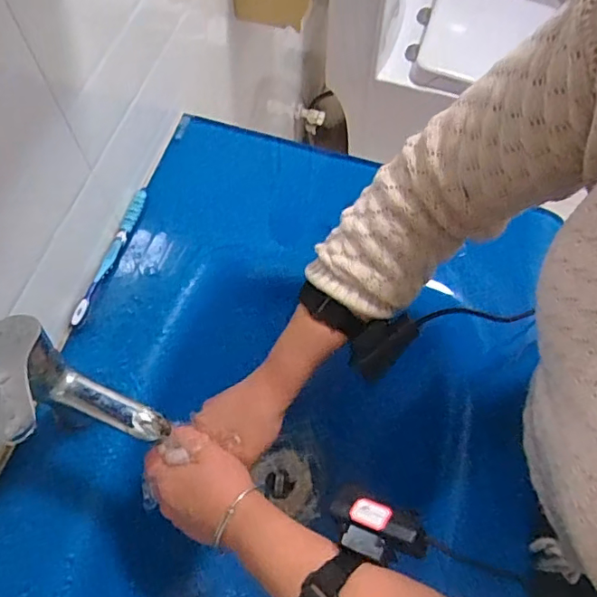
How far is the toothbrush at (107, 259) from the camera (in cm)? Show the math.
Opposite edges: (146, 188), (73, 327)
Actual size across the view: about 17.9 cm
Apparent size = sqrt((146 - 73)^2 + (327 - 188)^2) = 157 px
Focal length: about 530 px
Depth = focal length * actual size / apparent size = 530 * 17.9 / 157 = 60.4 cm
